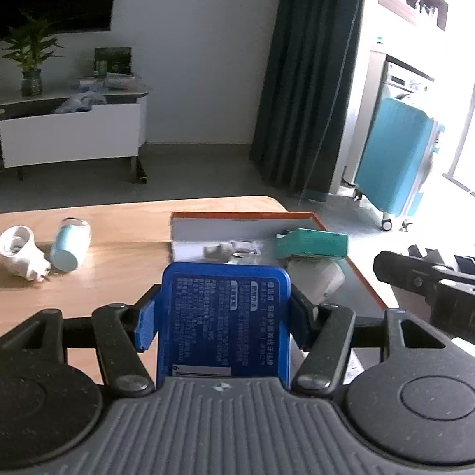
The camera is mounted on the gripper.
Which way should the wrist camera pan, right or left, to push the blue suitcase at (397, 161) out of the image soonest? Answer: Left.
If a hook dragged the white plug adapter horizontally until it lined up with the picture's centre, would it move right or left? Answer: Right.
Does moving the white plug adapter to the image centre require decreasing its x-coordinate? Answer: No.
